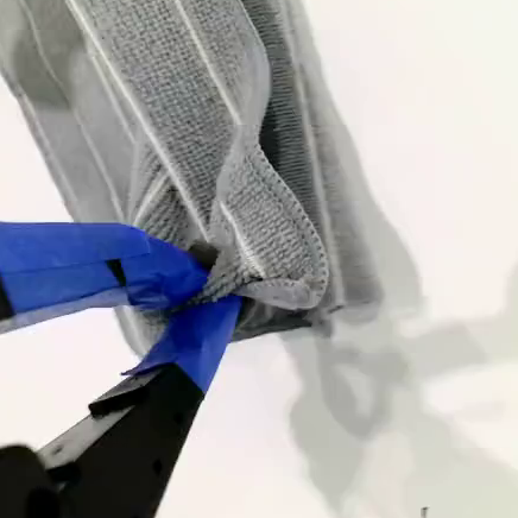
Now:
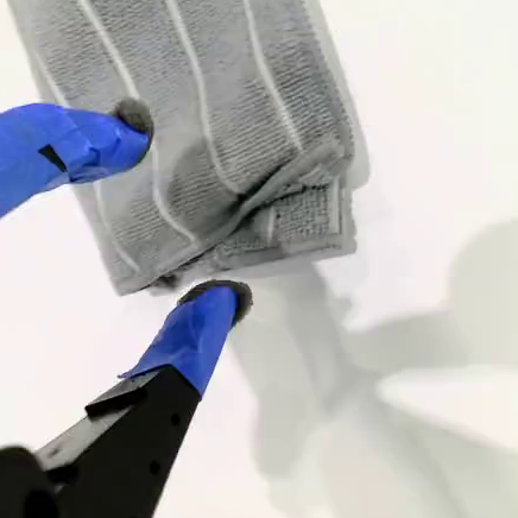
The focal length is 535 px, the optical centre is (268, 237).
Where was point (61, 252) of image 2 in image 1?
[39, 365]
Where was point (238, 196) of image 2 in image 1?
moved
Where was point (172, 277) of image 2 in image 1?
hidden
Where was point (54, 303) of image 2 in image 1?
[37, 402]
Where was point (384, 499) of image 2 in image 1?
out of view
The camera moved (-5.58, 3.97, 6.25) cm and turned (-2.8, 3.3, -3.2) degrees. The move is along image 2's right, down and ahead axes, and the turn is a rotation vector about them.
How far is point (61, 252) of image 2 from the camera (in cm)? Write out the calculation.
Match in image 1: (39, 365)
Lens distortion: small
With the camera's turn undone = (39, 365) rotated by (2.8, -3.3, 3.2) degrees = (-2, 327)
Parallax in y = 327 - 252 = 75 px
Pixels from centre = 327 - 237 = 90 px
Depth = (focal length * move down - pixels from centre * move ahead) / parallax = (535 * 3.97 - 90 * 6.25) / 75 = (2123.95 - 562.5) / 75 = 1561.45 / 75 = 20.8 cm
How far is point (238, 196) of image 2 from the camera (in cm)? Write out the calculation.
Match in image 1: it moved, so can't triangulate
Depth: about 16.8 cm
